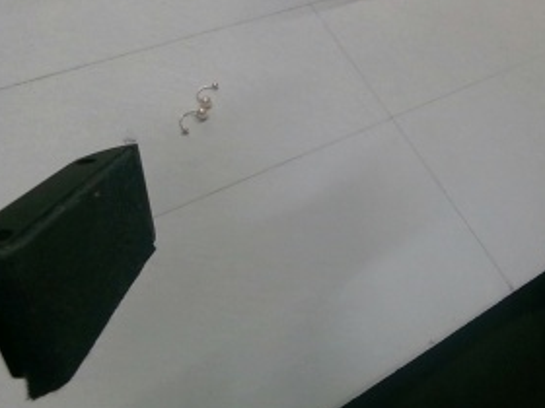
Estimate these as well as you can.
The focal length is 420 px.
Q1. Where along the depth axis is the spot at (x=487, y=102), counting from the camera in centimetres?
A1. Depth: 23 centimeters.

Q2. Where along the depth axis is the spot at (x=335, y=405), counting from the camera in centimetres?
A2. Depth: 16 centimeters.

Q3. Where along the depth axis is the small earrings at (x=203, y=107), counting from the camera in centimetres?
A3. Depth: 22 centimeters.

